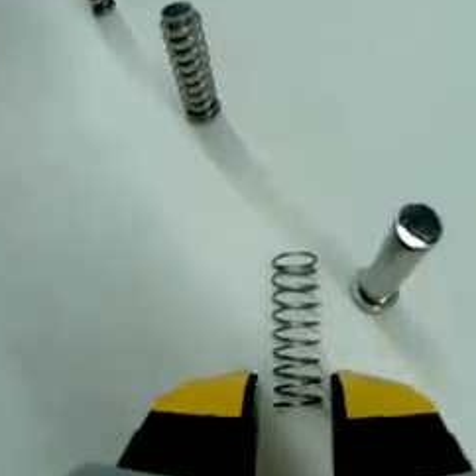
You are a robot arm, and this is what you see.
the bare pin depth value ... 98mm
the loose spring span across ... 16mm
